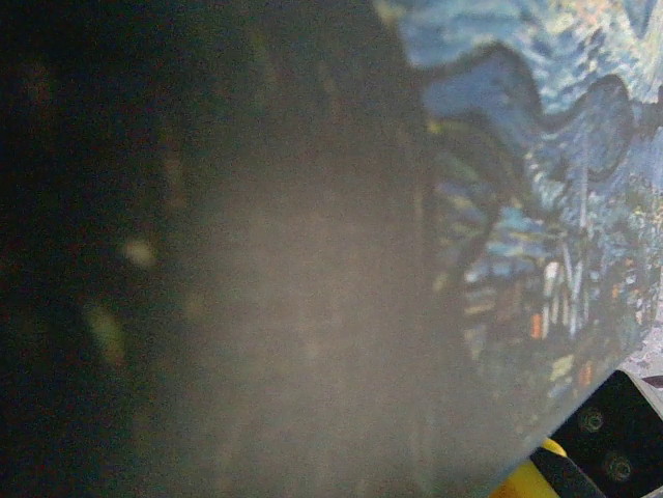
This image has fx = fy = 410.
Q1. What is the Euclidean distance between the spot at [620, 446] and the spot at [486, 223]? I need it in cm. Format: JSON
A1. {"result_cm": 12.8}

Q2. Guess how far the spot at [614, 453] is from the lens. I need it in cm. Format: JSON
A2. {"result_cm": 13.0}

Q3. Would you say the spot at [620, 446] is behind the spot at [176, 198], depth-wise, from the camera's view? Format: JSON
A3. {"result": true}

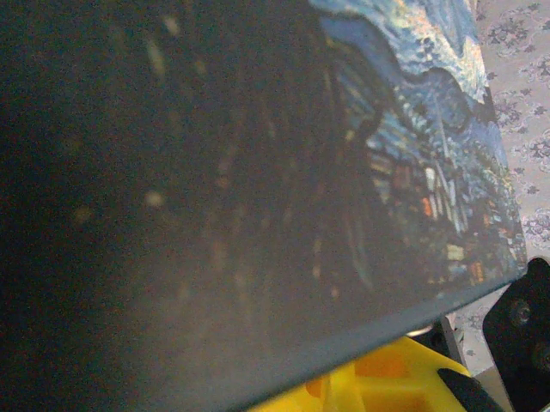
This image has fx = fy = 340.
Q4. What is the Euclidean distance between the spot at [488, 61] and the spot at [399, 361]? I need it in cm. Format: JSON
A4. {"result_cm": 60.4}

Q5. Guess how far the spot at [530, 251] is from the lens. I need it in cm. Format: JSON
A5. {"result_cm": 51.4}

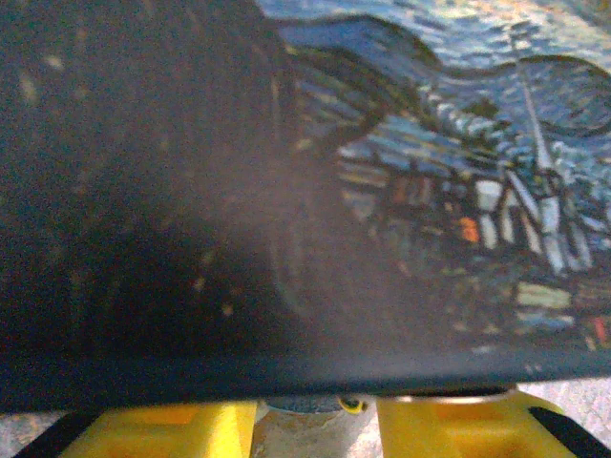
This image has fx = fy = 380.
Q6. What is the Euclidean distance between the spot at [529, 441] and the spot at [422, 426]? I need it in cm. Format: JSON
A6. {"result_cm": 1.5}

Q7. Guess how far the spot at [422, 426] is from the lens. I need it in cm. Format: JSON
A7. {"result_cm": 5.8}

